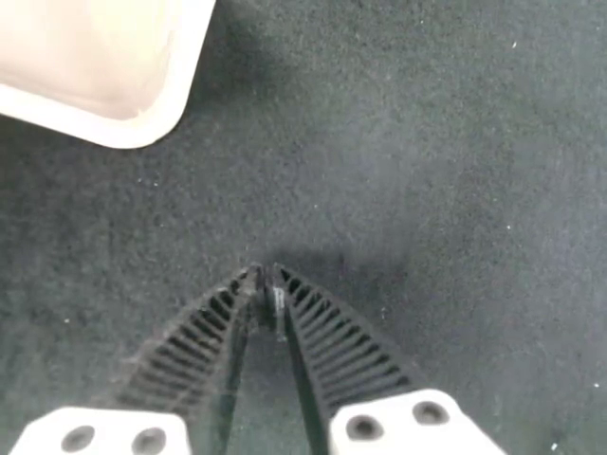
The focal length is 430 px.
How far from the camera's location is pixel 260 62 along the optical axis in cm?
13.7

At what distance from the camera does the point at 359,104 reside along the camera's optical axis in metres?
0.14

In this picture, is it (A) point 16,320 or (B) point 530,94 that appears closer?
(A) point 16,320

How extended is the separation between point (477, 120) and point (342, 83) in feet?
0.17

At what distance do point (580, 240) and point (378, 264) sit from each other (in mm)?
83

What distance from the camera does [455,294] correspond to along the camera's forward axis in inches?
5.96

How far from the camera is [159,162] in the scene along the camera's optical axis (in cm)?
12.9

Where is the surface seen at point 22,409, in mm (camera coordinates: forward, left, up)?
(118, 83, -51)

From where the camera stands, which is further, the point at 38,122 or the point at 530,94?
the point at 530,94

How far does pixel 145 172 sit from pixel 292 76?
0.06 metres

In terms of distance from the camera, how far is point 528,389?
0.16 metres

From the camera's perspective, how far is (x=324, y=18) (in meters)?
0.14

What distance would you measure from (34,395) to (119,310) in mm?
32

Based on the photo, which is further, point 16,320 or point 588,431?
point 588,431

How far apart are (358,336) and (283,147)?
0.07 m

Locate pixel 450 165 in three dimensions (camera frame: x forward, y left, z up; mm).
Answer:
(153, -46, 22)

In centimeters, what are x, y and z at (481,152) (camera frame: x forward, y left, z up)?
(15.6, -5.9, 2.8)

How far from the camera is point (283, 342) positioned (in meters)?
0.13

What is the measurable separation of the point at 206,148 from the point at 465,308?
10.4 cm

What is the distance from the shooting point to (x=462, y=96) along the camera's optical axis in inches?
6.10

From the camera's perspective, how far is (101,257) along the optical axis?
124 mm
